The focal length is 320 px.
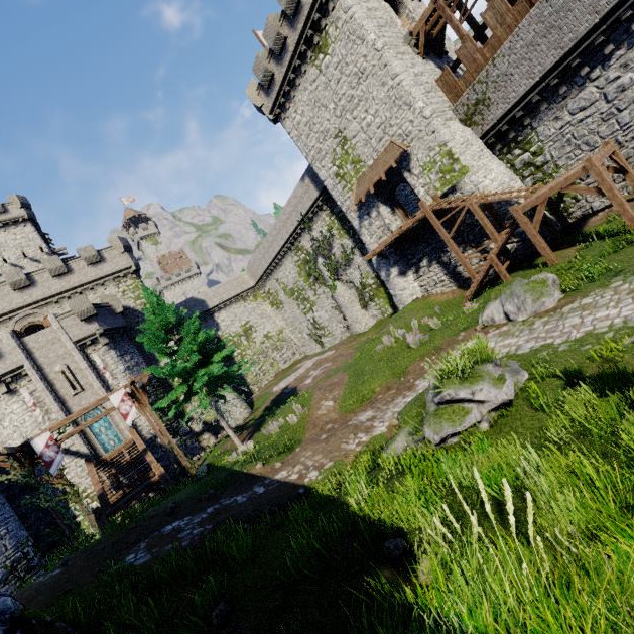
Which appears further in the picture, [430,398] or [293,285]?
[293,285]

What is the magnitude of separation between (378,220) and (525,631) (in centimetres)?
2445

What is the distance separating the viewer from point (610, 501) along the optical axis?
3.69 metres

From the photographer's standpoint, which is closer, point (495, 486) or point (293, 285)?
point (495, 486)

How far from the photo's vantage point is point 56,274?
1185 inches

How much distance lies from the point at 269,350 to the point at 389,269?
2570cm

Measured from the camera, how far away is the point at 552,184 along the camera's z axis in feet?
47.6

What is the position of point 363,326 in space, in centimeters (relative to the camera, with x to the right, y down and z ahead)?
(502, 98, 3489)

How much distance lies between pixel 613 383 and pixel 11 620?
1096 centimetres

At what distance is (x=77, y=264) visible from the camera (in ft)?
103

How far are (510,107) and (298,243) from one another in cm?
2389

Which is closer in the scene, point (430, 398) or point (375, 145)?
point (430, 398)

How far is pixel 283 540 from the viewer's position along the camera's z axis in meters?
6.45

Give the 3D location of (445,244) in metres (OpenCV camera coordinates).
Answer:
(8.73, -4.95, 21.97)

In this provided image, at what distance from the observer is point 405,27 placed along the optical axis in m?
20.7

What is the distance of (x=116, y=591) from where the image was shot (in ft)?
21.5

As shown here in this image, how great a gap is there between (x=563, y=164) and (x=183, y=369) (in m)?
23.7

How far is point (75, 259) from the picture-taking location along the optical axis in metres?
31.5

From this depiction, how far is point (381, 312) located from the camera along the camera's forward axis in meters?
33.6

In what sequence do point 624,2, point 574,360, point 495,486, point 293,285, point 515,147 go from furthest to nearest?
point 293,285 → point 515,147 → point 624,2 → point 574,360 → point 495,486

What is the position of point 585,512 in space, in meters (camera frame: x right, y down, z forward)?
(2.89, 2.11, 3.49)

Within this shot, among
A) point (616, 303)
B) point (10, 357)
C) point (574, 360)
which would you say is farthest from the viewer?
point (10, 357)

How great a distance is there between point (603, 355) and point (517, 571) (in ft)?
20.8
